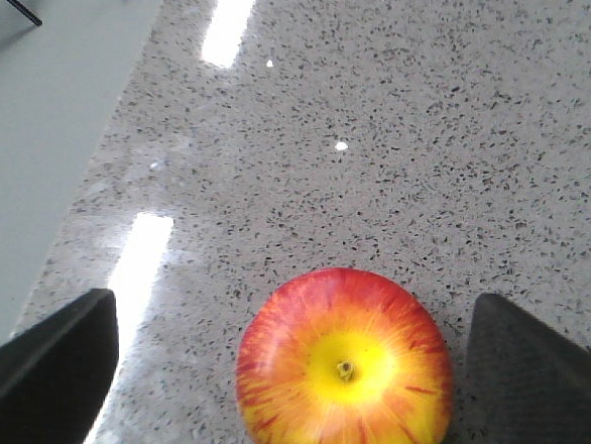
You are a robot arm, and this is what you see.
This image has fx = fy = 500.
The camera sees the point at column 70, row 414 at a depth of 93 mm.
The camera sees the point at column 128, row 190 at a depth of 256 mm.
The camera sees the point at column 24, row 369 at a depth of 79 mm.
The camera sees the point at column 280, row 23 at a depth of 290 mm.
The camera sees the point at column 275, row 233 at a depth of 239 mm.
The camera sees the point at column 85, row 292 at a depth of 237 mm.
